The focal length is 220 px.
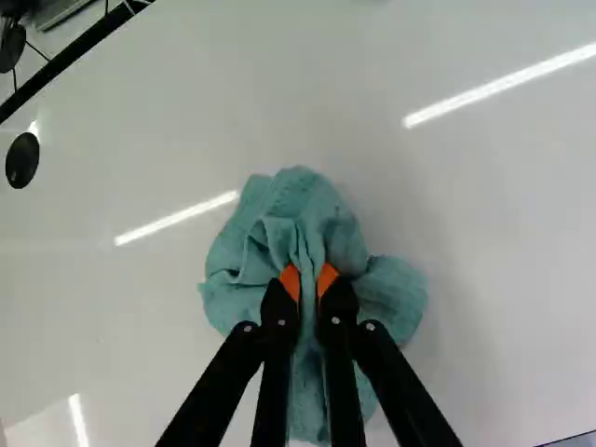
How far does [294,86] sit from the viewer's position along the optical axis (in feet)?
0.76

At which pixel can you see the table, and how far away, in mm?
(503, 233), 183 mm

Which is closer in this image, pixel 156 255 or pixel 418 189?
pixel 418 189

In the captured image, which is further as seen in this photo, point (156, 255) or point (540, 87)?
point (156, 255)

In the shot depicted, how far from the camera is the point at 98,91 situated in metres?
0.30

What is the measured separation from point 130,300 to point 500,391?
0.39 m

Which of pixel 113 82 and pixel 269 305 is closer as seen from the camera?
pixel 269 305

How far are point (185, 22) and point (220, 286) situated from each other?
327mm

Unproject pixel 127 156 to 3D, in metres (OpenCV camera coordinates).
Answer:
(-0.227, -0.095, 0.280)

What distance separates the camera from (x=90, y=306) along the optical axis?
0.922ft

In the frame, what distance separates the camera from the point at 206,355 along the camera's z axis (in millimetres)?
240

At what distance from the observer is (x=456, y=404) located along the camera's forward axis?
0.18m

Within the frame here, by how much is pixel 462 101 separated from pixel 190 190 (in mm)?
286

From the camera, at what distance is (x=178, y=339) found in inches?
9.79

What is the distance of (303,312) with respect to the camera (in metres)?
0.13

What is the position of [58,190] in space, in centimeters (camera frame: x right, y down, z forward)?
(-35.1, -5.9, 30.6)

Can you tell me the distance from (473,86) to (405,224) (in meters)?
0.14

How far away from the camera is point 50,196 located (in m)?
0.31
